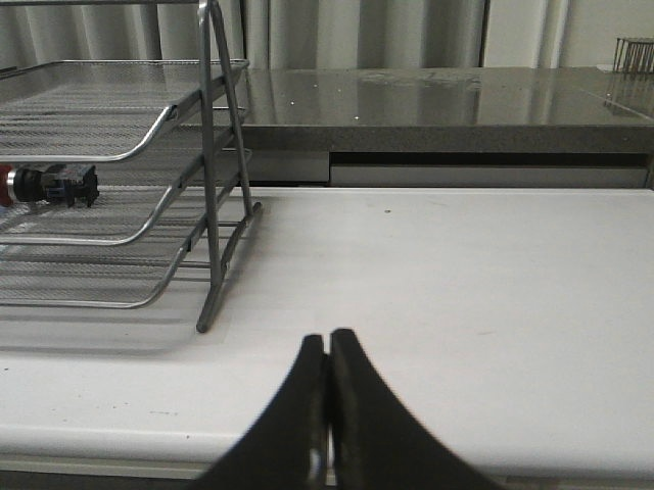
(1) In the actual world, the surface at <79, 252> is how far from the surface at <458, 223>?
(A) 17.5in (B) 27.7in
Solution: A
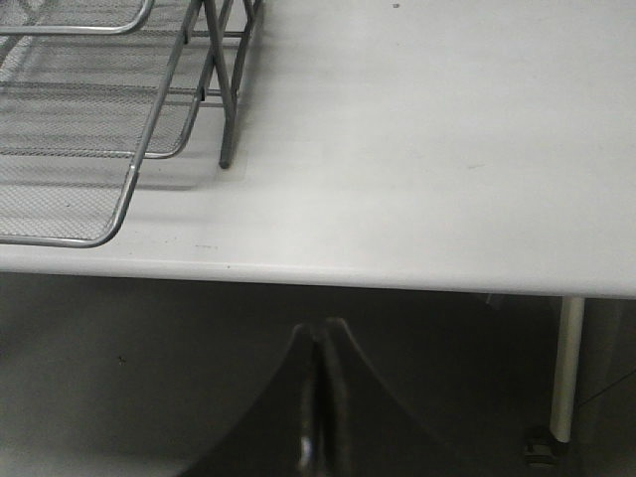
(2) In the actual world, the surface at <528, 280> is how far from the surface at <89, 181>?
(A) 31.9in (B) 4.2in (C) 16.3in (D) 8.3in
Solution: C
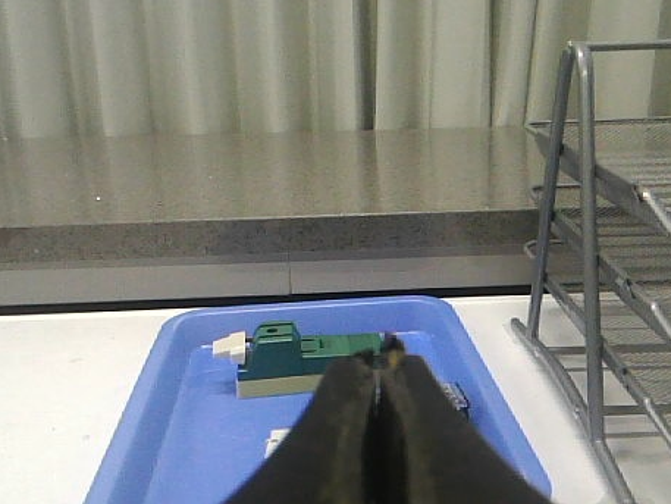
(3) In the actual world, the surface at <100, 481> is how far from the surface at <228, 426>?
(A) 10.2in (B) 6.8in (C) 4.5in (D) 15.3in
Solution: C
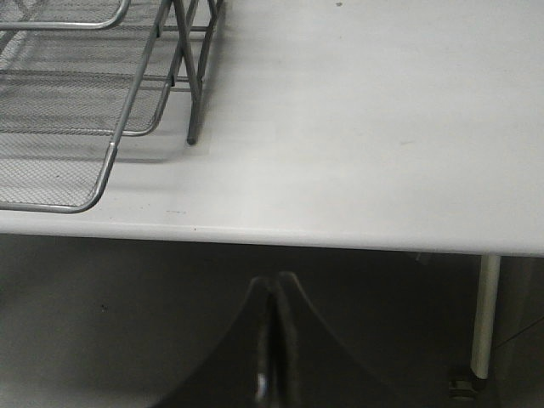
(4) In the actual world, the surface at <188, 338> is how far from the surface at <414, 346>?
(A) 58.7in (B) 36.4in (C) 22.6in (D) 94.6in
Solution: C
